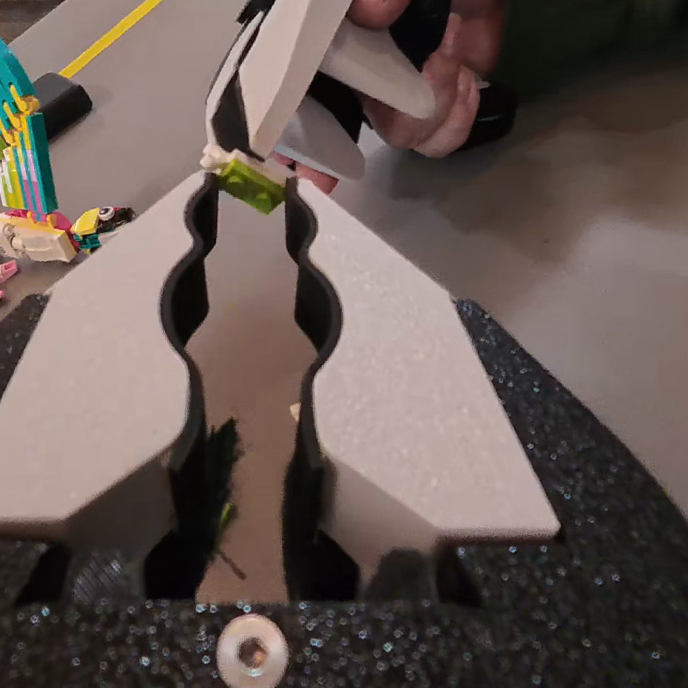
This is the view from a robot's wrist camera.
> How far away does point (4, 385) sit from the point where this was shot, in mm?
75
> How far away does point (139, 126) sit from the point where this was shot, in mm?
352
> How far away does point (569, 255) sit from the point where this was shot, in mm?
219
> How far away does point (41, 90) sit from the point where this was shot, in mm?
380
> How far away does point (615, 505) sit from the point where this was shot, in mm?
76
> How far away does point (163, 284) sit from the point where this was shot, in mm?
94
